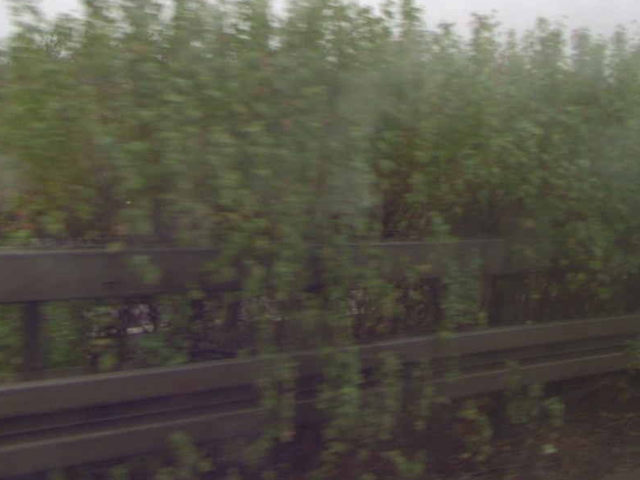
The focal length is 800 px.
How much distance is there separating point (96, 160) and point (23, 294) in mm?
576

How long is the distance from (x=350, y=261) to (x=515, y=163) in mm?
1220

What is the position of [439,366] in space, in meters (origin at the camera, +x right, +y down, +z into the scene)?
(0.55, 0.57, 3.96)

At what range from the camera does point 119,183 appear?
3204mm

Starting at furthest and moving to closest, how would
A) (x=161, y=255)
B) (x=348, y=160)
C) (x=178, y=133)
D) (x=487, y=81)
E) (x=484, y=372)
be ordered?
(x=487, y=81) > (x=484, y=372) > (x=348, y=160) > (x=161, y=255) > (x=178, y=133)

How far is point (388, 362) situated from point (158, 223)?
1.04 m

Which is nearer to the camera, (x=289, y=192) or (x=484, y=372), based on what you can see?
(x=289, y=192)

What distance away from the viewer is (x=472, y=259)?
3925mm

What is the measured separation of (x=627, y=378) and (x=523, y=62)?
70.7 inches

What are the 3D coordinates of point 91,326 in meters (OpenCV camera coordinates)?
(-0.91, 0.34, 3.13)

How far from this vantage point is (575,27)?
4598mm

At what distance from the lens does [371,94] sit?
329 cm

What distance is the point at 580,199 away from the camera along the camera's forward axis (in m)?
4.36

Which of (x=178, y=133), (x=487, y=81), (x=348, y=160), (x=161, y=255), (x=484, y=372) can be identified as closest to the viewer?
(x=178, y=133)

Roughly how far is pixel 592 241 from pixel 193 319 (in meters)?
2.15

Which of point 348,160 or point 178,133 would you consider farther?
point 348,160

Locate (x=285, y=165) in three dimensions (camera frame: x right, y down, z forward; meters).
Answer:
(-0.12, -0.25, 2.80)

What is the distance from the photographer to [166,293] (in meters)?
2.90

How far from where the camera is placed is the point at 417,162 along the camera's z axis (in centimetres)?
400

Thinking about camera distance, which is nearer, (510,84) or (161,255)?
(161,255)

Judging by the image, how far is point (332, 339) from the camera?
11.0ft

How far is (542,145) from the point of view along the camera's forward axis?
4.40m

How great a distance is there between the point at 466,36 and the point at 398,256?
161 centimetres
